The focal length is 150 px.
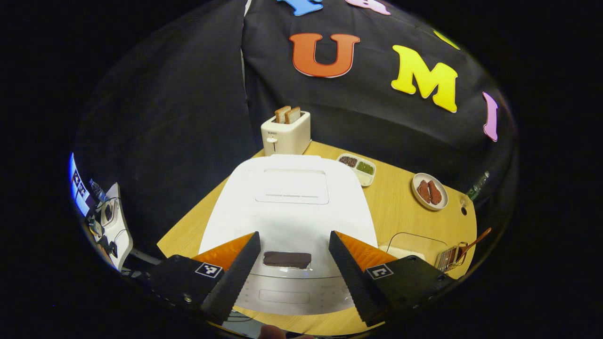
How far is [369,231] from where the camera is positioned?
0.16 metres

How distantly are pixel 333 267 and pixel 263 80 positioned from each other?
0.80 meters

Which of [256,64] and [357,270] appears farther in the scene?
[256,64]

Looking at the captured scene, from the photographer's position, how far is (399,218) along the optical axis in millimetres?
347

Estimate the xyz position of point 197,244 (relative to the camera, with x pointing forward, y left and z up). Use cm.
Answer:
(26.2, 25.4, -20.2)

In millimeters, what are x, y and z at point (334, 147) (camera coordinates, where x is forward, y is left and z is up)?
(635, -145, 121)

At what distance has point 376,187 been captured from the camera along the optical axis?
0.45 metres

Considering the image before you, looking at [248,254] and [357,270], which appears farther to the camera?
[248,254]

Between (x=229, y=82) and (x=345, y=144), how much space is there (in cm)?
66.2

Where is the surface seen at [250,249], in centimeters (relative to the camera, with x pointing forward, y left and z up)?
(11.7, 4.7, -8.2)

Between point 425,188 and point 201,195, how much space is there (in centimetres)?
113.2

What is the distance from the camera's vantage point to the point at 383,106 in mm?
497

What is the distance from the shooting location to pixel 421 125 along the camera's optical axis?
46.2 cm

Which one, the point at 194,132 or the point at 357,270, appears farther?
the point at 194,132

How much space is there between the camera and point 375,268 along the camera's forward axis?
0.07 m

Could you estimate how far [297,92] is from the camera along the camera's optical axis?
0.59 meters

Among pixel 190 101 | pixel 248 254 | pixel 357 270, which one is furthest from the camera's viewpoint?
pixel 190 101

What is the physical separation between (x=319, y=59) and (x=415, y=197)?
0.71m

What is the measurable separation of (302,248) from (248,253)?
2.68 inches

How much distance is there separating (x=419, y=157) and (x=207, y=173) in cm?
111.3

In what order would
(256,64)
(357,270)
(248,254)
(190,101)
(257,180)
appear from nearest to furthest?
(357,270) → (248,254) → (257,180) → (190,101) → (256,64)

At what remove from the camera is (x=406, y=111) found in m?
0.46

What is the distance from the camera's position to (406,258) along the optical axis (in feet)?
0.23
